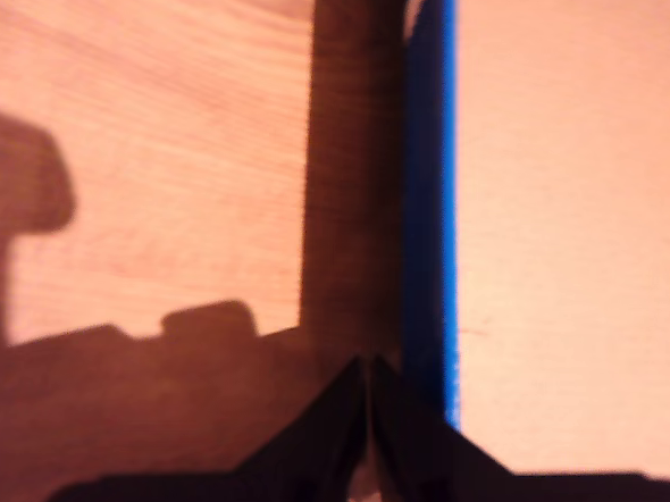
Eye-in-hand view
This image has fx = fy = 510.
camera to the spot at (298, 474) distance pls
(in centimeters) Roughly 7.5 centimeters.
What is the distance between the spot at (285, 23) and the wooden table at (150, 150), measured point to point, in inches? Roughly 3.0 inches.
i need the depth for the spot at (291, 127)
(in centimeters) Roughly 18.4 centimeters.
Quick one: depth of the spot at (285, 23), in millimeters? Roughly 190 millimeters.
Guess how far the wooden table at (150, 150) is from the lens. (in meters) Roughly 0.150 meters.
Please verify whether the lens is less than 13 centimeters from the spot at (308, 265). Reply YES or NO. NO.
